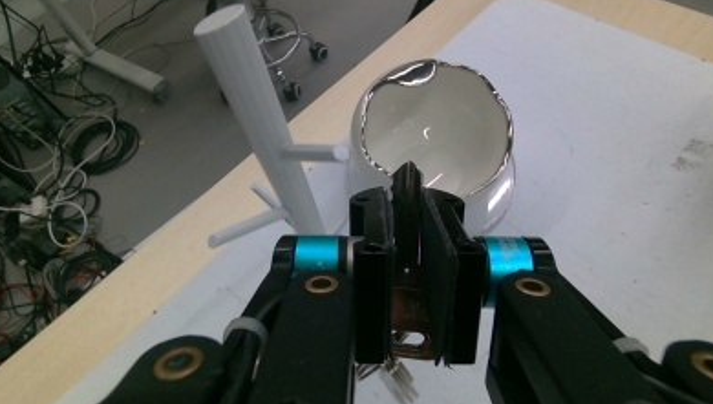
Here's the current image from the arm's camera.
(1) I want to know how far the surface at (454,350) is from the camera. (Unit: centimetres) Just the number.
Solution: 8.2
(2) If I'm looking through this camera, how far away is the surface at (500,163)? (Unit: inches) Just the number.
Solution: 12.6
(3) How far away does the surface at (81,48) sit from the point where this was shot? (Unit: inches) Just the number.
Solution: 58.0
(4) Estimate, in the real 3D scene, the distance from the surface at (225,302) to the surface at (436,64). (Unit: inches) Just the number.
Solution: 10.8
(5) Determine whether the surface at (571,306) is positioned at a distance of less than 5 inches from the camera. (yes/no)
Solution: Yes.
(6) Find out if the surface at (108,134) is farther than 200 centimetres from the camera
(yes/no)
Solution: No.
